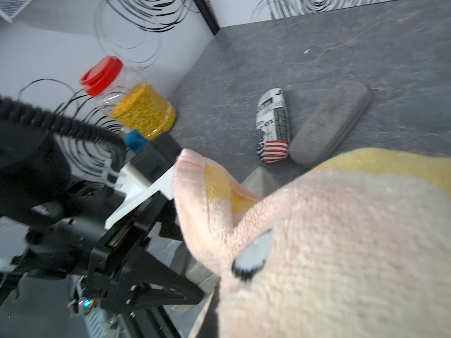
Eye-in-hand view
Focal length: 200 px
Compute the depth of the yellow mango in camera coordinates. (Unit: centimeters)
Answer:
Yellow mango not found.
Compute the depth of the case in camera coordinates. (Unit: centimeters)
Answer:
Around 31.3 cm.
